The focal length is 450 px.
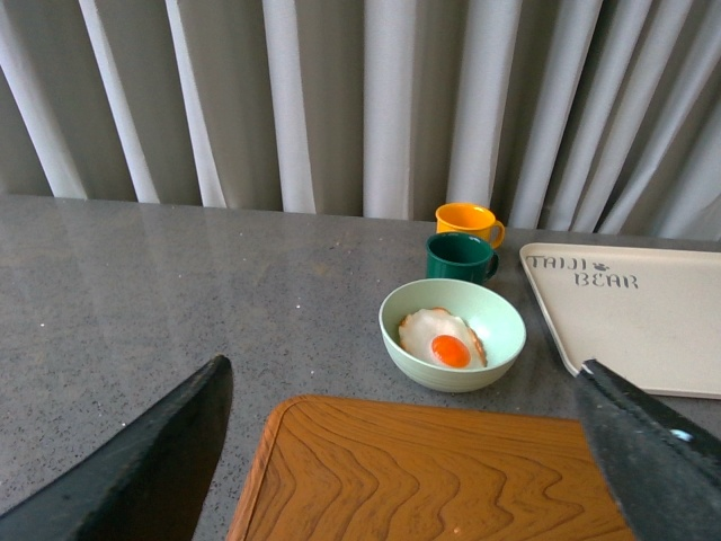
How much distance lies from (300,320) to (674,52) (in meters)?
0.538

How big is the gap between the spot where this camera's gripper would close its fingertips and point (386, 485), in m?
0.241

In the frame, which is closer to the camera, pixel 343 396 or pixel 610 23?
pixel 343 396

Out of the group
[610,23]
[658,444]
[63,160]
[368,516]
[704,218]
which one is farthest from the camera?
[63,160]

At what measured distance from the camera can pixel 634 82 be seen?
53.8cm

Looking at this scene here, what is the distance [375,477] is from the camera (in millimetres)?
314

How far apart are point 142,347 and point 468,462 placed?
0.324 metres

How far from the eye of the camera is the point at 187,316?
0.487 m

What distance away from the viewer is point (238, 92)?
63.7cm

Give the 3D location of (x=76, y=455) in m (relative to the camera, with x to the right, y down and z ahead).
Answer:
(-0.216, 0.136, 0.339)

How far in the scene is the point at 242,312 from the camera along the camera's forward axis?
1.619 ft

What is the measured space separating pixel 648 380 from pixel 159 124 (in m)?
0.709

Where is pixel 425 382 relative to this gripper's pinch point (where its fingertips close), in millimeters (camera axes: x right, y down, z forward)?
(45, 65, 268)

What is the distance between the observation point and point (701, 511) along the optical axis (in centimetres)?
6.8

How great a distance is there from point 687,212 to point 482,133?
32.7cm

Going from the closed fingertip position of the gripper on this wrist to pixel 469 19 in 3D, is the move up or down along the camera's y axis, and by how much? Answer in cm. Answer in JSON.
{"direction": "up", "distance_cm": 33.0}

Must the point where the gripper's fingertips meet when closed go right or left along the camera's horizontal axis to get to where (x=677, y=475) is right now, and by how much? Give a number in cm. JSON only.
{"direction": "right", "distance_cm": 4.2}

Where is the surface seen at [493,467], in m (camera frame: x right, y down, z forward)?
(0.097, 0.137, 0.322)

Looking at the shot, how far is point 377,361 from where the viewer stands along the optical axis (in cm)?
43.0

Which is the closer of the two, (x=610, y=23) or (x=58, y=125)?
(x=610, y=23)

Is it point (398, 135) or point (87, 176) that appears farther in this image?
point (87, 176)

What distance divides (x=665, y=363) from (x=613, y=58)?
0.350m

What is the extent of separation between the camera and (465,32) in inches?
21.52

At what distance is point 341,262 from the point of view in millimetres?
589

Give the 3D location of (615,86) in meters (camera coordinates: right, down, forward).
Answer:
(0.308, -0.229, 0.535)

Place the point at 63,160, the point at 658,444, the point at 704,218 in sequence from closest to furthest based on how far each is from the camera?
1. the point at 658,444
2. the point at 704,218
3. the point at 63,160

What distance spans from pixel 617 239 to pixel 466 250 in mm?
305
